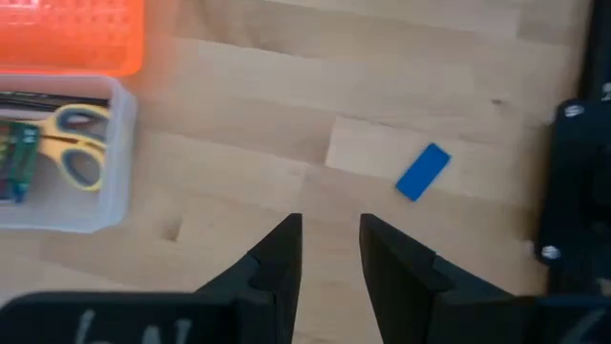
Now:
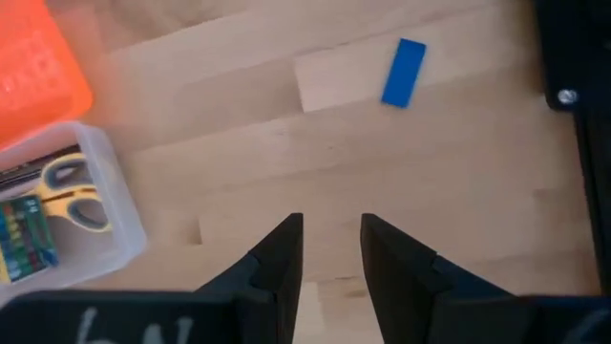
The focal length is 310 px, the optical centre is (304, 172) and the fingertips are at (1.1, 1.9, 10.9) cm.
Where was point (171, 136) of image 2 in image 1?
[196, 131]
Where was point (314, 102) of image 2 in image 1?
[337, 161]
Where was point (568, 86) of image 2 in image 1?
[554, 244]
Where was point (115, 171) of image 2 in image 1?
[127, 139]
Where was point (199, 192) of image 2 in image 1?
[196, 192]
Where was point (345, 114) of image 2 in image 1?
[359, 183]
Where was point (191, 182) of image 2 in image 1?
[193, 180]
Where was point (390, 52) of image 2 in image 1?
[419, 149]
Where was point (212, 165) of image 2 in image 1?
[220, 174]
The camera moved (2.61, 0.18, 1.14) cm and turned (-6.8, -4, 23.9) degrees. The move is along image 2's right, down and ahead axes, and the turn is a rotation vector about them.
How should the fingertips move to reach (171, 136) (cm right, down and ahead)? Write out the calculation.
Match in image 1: (196, 131)
Lens distortion: small
Corrected for the turn = (196, 131) rotated by (6.8, 4, -23.9) degrees = (203, 138)
Parallax in x = 203 − 171 = 32 px
Pixels from centre = 203 − 304 = -101 px
Depth = (focal length × move right − pixels from centre × move ahead) / parallax = (310 × 2.61 − (-101) × 1.14) / 32 = (809.1 − (-115.14)) / 32 = 924.24 / 32 = 28.9 cm
Right of the camera = (x − centre x) × depth / focal length = (171 − 304) × 28.9 / 310 = -12.4 cm
Down from the camera = (y − centre y) × depth / focal length = (136 − 172) × 28.9 / 310 = -3.4 cm
Offset = (right, down, depth) − fingertips = (-12.4, -3.4, 28.9) − (1.1, 1.9, 10.9) = (-13.5, -5.3, 18.0) cm
Would the fingertips close on that exact spot? no
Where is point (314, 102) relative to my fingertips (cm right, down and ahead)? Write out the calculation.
Match in image 1: (337, 161)
Lens distortion: small
Corrected for the turn = (337, 161) rotated by (6.8, 4, -23.9) degrees = (344, 107)
Parallax in x = 344 − 314 = 30 px
Pixels from centre = 344 − 304 = 40 px
Depth = (focal length × move right − pixels from centre × move ahead) / parallax = (310 × 2.61 − 40 × 1.14) / 30 = (809.1 − 45.6) / 30 = 763.5 / 30 = 25.4 cm
Right of the camera = (x − centre x) × depth / focal length = (314 − 304) × 25.4 / 310 = 0.8 cm
Down from the camera = (y − centre y) × depth / focal length = (102 − 172) × 25.4 / 310 = -5.7 cm
Offset = (right, down, depth) − fingertips = (0.8, -5.7, 25.4) − (1.1, 1.9, 10.9) = (-0.3, -7.6, 14.5) cm
Would the fingertips close on that exact spot? no
